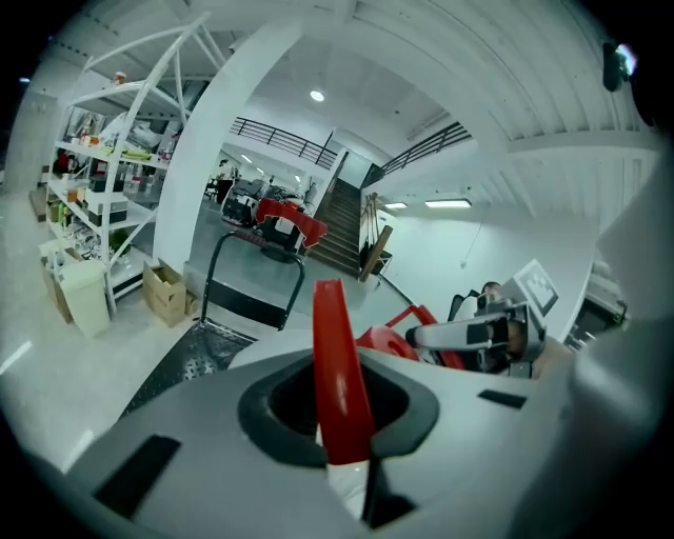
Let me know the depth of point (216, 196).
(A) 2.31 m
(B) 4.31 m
B
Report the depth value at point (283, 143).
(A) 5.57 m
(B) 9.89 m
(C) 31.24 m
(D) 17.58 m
A
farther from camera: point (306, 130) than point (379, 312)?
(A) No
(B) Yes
B
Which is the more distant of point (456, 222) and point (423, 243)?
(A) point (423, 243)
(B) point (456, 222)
A
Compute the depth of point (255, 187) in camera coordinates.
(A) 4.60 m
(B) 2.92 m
B
